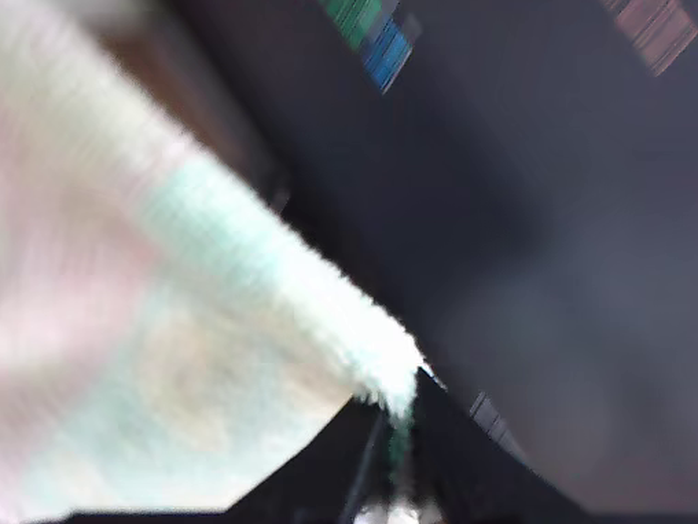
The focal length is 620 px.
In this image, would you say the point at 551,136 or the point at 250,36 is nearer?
the point at 551,136

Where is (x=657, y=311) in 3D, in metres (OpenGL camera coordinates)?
(0.135, -0.022, -0.265)

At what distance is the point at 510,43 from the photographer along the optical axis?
0.862 ft

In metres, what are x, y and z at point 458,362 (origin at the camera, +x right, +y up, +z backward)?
(0.055, -0.050, -0.310)

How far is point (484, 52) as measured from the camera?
26.9 cm

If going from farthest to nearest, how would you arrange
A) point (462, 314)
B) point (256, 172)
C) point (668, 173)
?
point (256, 172)
point (462, 314)
point (668, 173)

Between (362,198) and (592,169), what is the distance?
0.11 m

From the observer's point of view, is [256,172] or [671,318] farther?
[256,172]

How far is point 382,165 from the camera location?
0.996ft

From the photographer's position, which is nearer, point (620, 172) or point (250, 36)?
point (620, 172)

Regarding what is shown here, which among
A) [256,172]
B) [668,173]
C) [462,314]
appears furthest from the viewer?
[256,172]

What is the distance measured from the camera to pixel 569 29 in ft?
0.83

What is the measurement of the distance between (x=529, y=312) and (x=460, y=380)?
2.04 inches

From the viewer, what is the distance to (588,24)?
0.25 metres

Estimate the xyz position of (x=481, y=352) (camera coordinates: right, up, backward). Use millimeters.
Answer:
(65, -45, -302)

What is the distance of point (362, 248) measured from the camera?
320 millimetres

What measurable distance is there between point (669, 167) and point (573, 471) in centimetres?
15.1

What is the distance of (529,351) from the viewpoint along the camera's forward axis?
29.1cm

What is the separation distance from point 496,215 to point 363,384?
7.20 inches

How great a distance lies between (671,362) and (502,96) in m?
0.14

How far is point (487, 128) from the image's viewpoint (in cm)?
27.6

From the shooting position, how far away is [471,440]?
3.75 inches

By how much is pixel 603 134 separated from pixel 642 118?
1.6 cm
